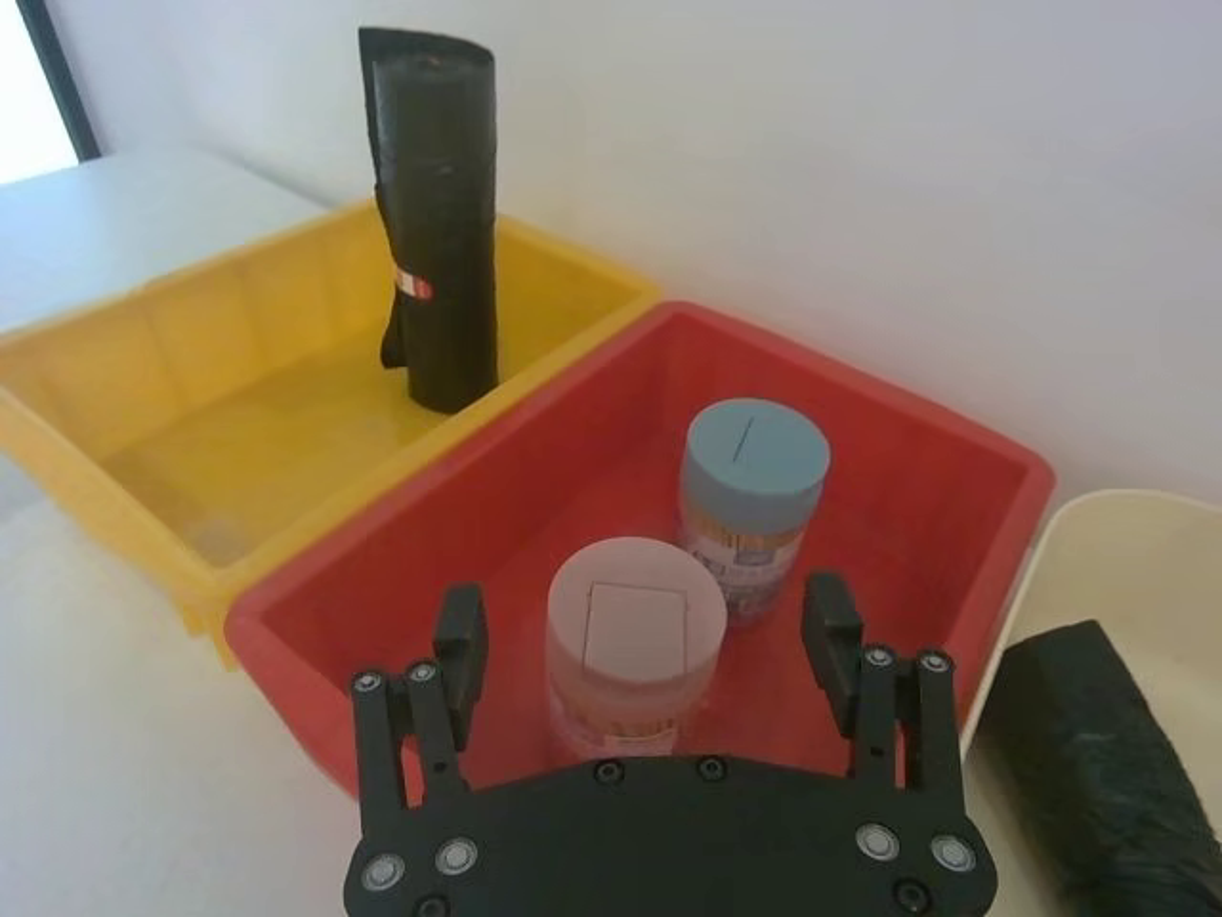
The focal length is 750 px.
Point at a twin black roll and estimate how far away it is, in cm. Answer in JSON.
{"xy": [430, 85], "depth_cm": 26.5}
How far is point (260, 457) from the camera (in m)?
0.350
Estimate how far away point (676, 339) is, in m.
0.342
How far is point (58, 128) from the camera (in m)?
0.720
